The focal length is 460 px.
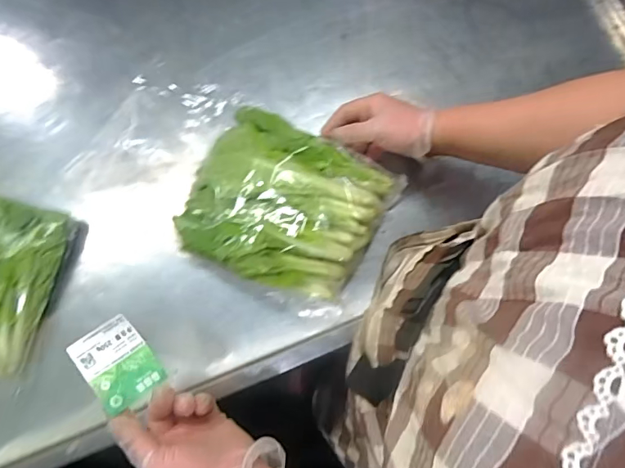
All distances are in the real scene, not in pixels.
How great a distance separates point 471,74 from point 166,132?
42.2 centimetres

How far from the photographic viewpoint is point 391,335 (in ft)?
1.30

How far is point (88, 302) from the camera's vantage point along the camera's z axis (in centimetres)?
57.5

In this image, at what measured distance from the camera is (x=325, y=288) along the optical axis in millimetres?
553

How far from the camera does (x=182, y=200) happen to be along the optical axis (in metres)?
0.59

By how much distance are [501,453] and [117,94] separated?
620 millimetres

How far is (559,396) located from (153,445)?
0.33m

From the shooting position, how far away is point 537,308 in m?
0.21

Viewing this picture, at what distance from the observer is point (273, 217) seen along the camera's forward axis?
0.53 m

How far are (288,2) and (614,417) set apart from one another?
655 millimetres

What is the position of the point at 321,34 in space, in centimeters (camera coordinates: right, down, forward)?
(1.2, -28.0, 64.6)

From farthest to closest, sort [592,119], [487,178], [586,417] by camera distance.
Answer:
[487,178] > [592,119] > [586,417]

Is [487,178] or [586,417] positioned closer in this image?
[586,417]

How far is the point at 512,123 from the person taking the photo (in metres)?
0.46

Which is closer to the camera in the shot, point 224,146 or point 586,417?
point 586,417

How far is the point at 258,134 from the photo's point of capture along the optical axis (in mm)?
562

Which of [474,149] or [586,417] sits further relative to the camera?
[474,149]

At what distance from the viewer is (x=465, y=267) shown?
0.34 meters

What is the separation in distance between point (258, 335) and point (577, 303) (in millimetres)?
415

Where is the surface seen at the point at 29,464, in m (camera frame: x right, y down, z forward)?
(-0.317, 0.258, 0.516)

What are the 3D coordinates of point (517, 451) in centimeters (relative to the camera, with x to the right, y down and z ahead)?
(7.8, 8.3, 17.5)

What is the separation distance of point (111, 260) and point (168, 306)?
0.09 meters

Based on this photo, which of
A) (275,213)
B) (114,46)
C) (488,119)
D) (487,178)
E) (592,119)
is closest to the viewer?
(592,119)
